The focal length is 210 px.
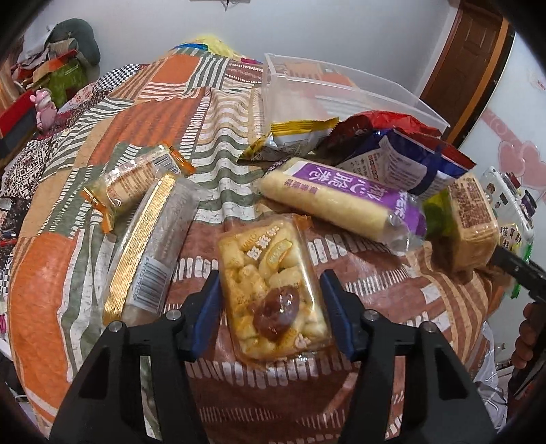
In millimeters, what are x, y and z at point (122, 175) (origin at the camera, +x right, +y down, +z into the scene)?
(-127, -39, 140)

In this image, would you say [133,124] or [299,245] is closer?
[299,245]

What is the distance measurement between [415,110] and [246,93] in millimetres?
242

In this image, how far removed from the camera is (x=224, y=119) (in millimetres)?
219

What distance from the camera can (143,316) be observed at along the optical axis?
3.74 inches

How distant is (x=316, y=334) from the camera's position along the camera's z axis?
0.279 feet

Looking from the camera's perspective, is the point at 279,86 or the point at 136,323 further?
the point at 279,86

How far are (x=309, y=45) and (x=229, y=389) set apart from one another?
1822 millimetres

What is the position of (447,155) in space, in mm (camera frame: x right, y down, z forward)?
(120, -45, 102)

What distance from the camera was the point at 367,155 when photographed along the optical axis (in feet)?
0.45

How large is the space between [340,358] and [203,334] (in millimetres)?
73

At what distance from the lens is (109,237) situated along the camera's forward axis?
0.13 meters

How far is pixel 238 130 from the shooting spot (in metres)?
0.22

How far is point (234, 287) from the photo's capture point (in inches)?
3.85

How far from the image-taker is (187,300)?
0.276 feet

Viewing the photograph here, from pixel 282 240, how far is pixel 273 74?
156 millimetres

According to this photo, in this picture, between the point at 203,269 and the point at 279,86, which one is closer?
the point at 203,269
